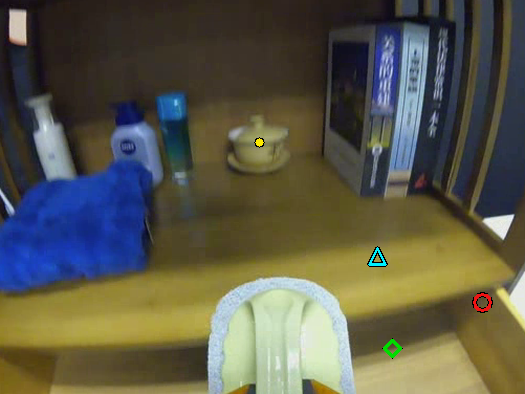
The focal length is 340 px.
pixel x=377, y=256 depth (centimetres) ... 30
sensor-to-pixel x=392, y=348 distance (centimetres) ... 31
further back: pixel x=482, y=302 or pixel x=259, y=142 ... pixel x=259, y=142
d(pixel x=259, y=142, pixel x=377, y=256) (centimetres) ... 23
